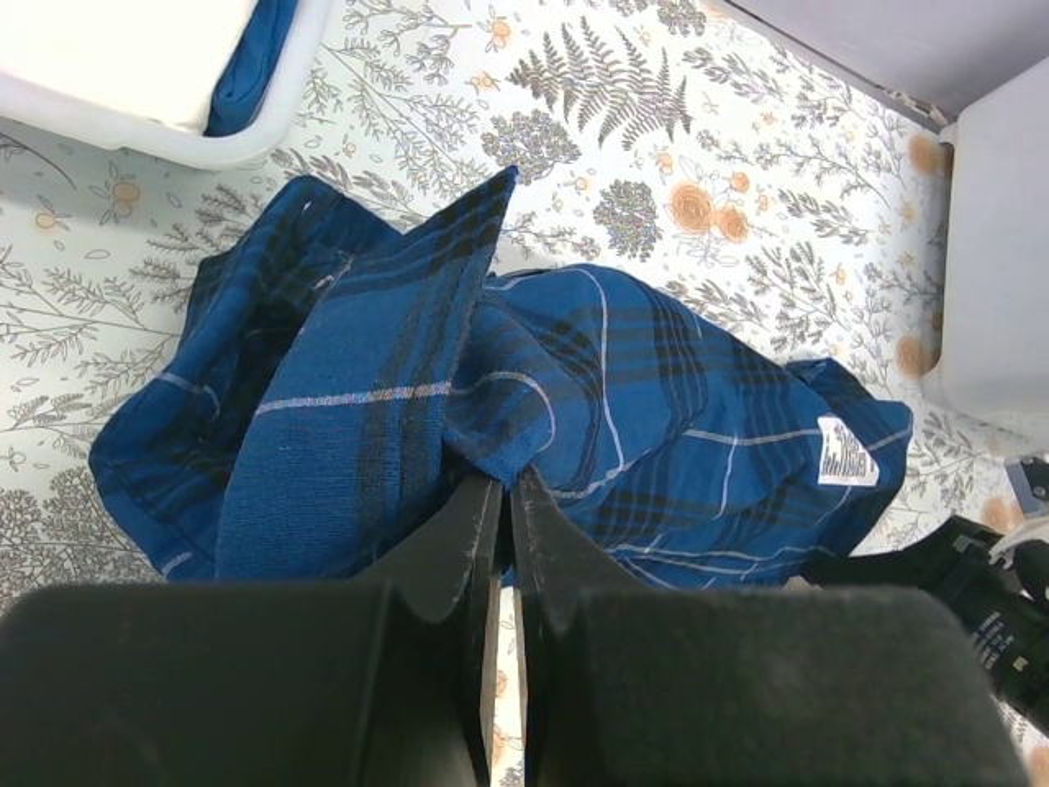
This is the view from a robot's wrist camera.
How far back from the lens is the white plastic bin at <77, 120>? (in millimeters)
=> ~257 mm
